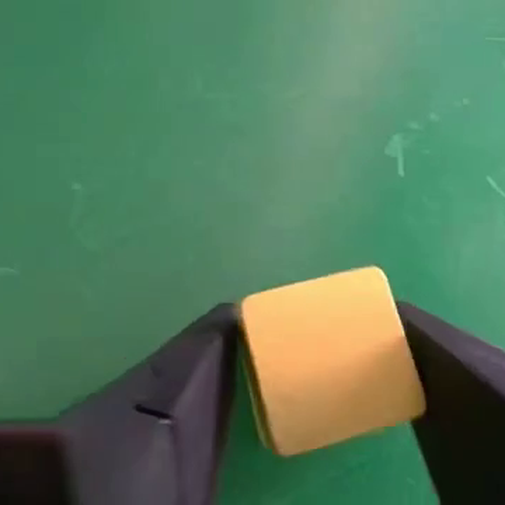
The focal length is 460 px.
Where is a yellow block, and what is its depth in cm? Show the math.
Position in the image: (337, 390)
Opposite edges: (305, 281), (348, 438)
Size in pixels = √((348 - 305)² + (438 - 281)²) = 163 px
True size ≈ 2.9 cm
Distance from the camera = focal length · true size / size in pixels = 460 · 2.9 / 163 = 8.2 cm
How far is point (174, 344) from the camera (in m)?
0.08
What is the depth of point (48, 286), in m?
0.10
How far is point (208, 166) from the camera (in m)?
0.12
